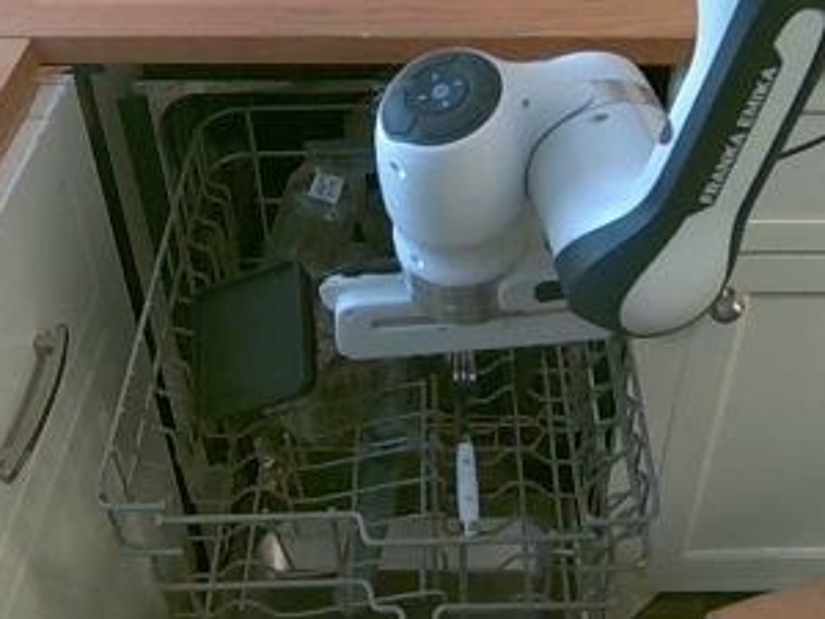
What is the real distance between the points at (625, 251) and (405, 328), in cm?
23.1
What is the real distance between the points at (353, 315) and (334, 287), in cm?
2.3
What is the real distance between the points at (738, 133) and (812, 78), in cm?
4.4
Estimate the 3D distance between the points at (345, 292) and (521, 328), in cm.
12.4
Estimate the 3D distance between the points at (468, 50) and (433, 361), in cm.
27.8
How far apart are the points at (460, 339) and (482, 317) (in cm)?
6.9
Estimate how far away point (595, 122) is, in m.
0.608
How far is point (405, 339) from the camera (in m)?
0.755
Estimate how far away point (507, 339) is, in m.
0.756
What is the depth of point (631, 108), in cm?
61.5
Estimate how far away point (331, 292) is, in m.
0.735
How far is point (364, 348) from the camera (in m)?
0.763
